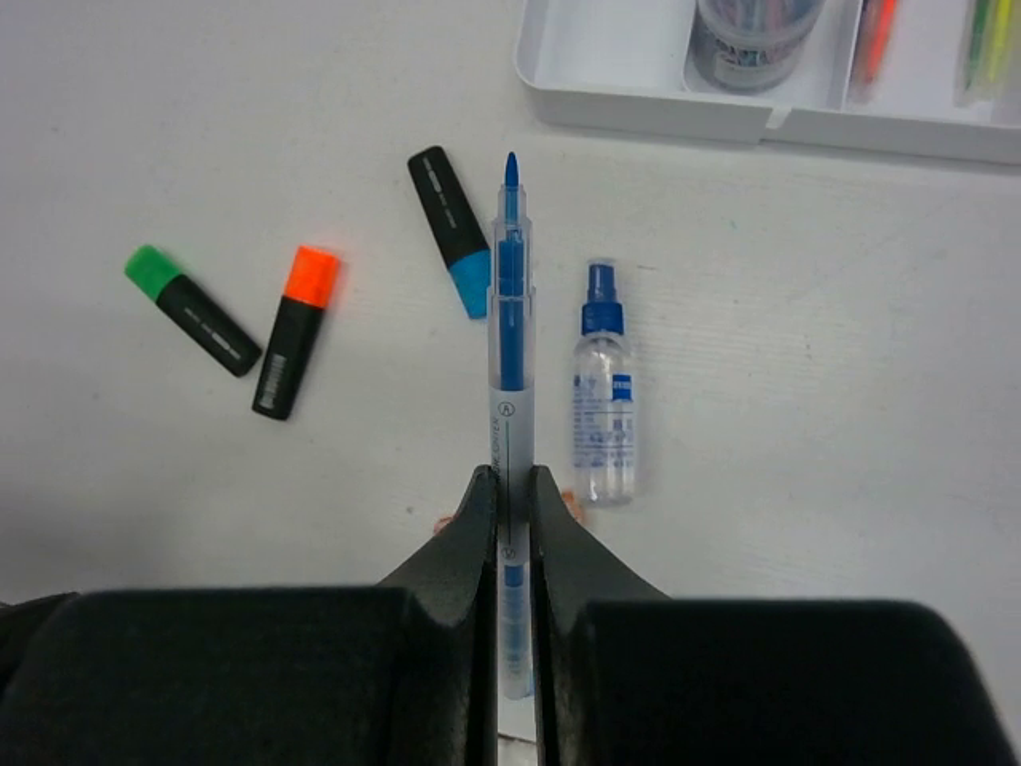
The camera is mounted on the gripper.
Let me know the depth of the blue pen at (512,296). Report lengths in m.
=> I'd say 0.123 meters.
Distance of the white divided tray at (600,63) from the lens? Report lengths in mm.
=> About 360 millimeters from the camera.
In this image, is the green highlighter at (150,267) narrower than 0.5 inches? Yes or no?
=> no
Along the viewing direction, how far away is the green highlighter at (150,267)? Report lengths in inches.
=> Estimated at 15.3 inches.
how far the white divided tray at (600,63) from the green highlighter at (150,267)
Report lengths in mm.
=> Around 301 millimeters.
